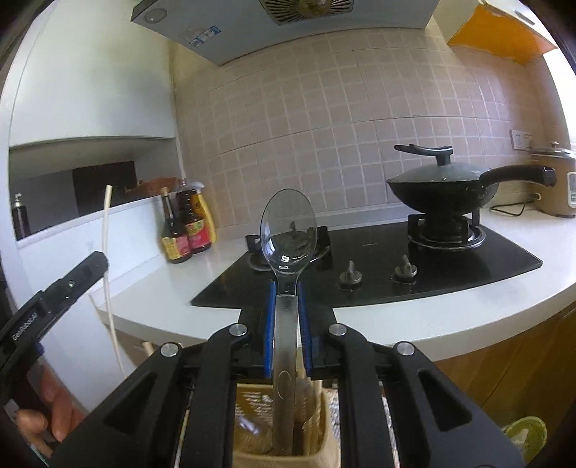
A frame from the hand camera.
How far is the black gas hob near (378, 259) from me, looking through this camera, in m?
approximately 0.435 metres
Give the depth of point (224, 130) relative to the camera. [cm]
approximately 80.9 centimetres
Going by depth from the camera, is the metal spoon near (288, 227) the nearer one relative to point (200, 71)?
yes
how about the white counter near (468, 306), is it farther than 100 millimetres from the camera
yes
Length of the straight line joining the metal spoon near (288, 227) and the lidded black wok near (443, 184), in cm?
approximately 35.6 centimetres
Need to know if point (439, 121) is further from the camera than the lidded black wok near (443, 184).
yes
